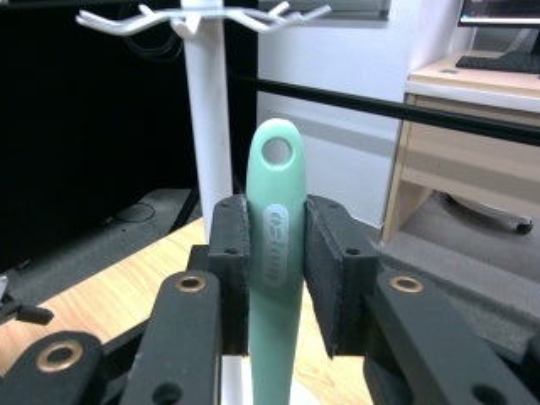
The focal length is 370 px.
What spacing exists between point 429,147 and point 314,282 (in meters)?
1.50

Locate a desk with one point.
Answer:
(503, 144)

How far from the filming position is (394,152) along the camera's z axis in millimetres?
1510

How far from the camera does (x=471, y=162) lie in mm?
1372

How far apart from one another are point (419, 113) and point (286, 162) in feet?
3.54

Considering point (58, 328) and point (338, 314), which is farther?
point (58, 328)

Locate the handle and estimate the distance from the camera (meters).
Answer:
(275, 253), 0.110 meters

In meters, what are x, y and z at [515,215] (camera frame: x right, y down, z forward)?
(1.130, 0.059, 1.769)

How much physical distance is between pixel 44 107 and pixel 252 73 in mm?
911

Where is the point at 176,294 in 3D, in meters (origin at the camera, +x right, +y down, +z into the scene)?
(-0.017, 0.017, 0.065)

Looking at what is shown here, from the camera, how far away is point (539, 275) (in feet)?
5.12

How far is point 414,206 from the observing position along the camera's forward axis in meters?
1.90

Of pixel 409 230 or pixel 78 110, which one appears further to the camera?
pixel 409 230

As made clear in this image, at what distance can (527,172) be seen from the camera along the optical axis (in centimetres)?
127.6

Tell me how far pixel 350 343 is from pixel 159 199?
2.04 metres

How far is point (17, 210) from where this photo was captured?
1335 millimetres

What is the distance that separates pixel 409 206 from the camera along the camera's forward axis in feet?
6.00

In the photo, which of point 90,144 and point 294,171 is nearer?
point 294,171

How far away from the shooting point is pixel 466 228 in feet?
6.09
